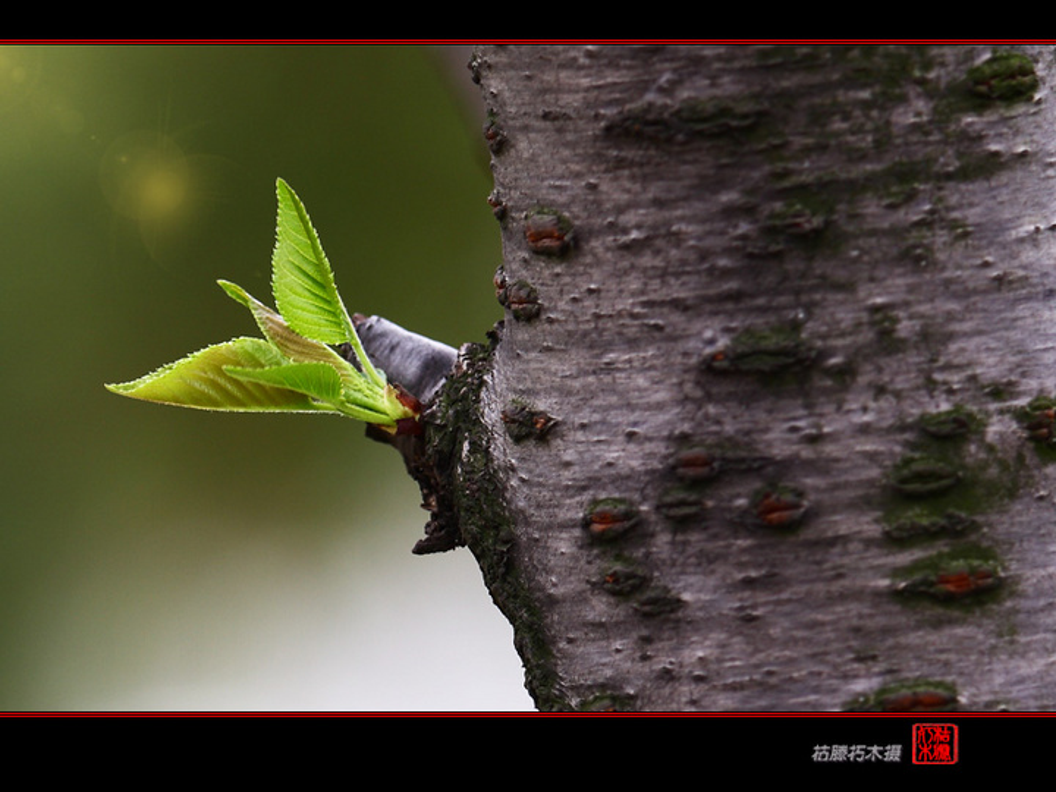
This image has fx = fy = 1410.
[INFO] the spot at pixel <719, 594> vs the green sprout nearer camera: the spot at pixel <719, 594>
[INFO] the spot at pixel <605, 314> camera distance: 19.2 cm
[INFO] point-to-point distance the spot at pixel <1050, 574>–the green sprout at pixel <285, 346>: 12.1 cm
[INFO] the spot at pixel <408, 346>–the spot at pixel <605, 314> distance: 5.8 cm
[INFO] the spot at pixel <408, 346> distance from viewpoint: 24.1 cm
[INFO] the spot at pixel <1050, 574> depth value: 18.5 cm
